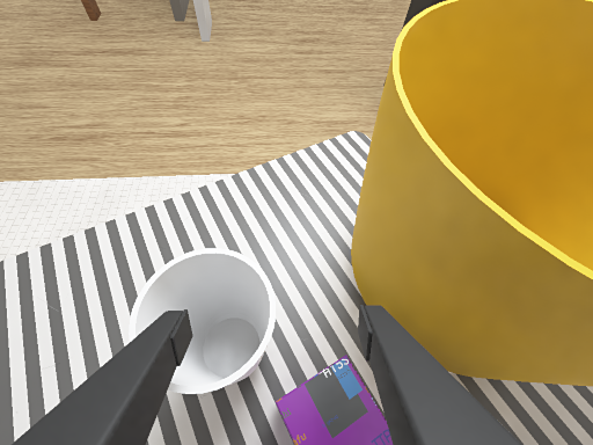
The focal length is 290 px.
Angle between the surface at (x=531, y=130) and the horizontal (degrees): 84°
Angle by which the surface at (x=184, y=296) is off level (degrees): 84°
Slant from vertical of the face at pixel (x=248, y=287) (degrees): 6°
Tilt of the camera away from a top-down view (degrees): 33°
